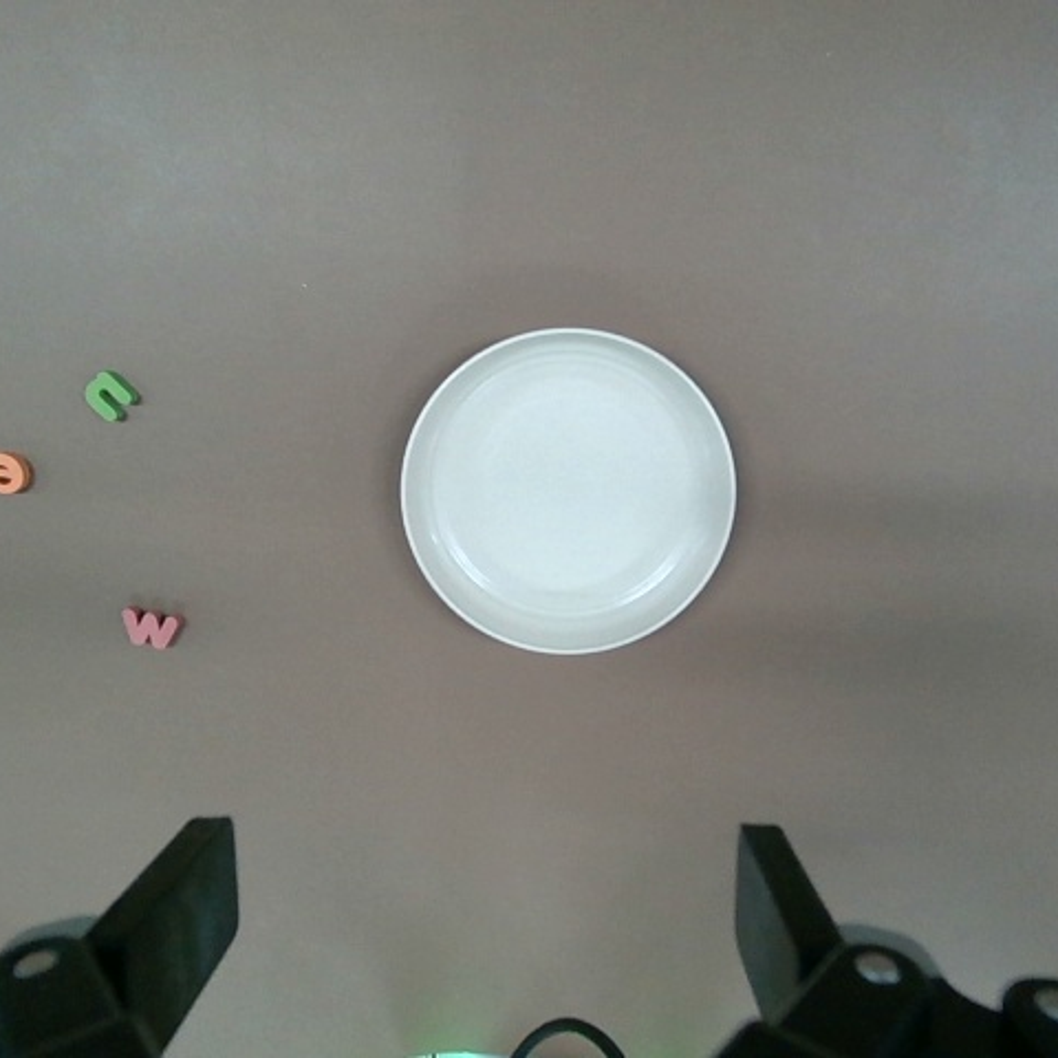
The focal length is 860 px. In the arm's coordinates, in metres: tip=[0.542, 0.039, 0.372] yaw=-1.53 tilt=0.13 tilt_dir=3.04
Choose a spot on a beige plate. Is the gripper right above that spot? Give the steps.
Beige plate: pixel (571, 490)
Where the gripper would land: (536, 483)
Gap right in the image ≈ 0.022 m
Gap up in the image ≈ -0.005 m
Image right, in the arm's axes = (cos(yaw), sin(yaw)) = (cos(-1.53), sin(-1.53)) = (0.041, -0.999)
Image up, in the arm's axes = (-sin(yaw), cos(yaw)) = (0.999, 0.041)
Move = gap right · image right + gap up · image up = 0.022 · (0.041, -0.999) + (-0.005) · (0.999, 0.041) = (-0.004, -0.022) m
New position = tip + move = (0.542, 0.039) + (-0.004, -0.022) = (0.538, 0.017) m
Length of the move = √((-0.004)² + (-0.022)²) = 0.022 m
Lined up (within 0.02 m)? 0.022 ≥ 0.02, so no
